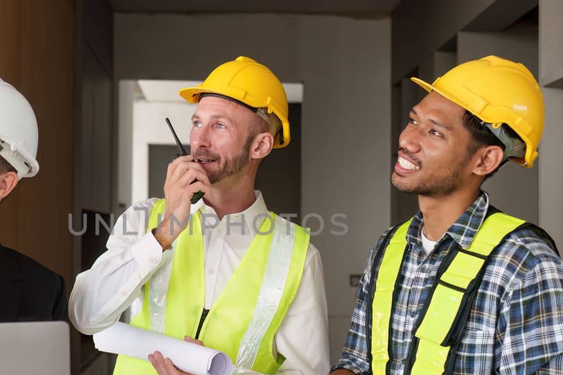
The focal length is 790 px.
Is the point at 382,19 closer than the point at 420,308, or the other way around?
the point at 420,308

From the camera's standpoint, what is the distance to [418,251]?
75.0 inches

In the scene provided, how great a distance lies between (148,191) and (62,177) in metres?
6.96

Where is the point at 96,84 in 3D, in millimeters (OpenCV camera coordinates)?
(-1160, -650, 4940)

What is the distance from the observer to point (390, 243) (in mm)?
1992

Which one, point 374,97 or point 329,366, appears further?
point 374,97

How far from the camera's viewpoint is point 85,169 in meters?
4.46

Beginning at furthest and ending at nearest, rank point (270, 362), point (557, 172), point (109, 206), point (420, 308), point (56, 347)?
point (109, 206)
point (557, 172)
point (270, 362)
point (420, 308)
point (56, 347)

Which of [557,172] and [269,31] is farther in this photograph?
[269,31]

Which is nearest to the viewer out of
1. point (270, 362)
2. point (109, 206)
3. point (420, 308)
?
point (420, 308)

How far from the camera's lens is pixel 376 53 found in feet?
19.9

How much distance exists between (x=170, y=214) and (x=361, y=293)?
21.1 inches

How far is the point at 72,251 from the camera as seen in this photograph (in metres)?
4.08

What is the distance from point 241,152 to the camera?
7.16 ft

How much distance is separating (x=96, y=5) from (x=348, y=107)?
2.07 meters

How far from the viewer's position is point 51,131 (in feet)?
11.6

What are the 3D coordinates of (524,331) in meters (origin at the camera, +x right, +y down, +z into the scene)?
(0.48, 0.29, 1.63)

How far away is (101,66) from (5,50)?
94.6 inches

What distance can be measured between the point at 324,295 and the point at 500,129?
2.06 feet

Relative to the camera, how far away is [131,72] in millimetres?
5802

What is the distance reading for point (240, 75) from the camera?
7.18 ft

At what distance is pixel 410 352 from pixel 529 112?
61cm

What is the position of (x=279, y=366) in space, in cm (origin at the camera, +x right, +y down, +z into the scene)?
(-1, 49, 215)
